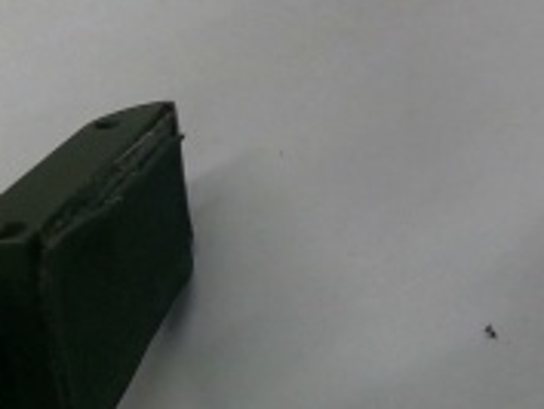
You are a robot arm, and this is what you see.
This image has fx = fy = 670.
- the spot at (527,7) depth (from camera) (cm): 11.4
- the spot at (56,112) depth (from camera) (cm): 12.1
- the spot at (198,41) depth (from camera) (cm): 12.2
- the spot at (480,327) depth (from camera) (cm): 9.6
- the spot at (99,161) depth (from camera) (cm): 7.9
- the spot at (434,361) depth (from camera) (cm): 9.6
- the spot at (56,207) camera distance (cm): 7.0
- the spot at (198,41) → the spot at (480,327) length (cm): 6.9
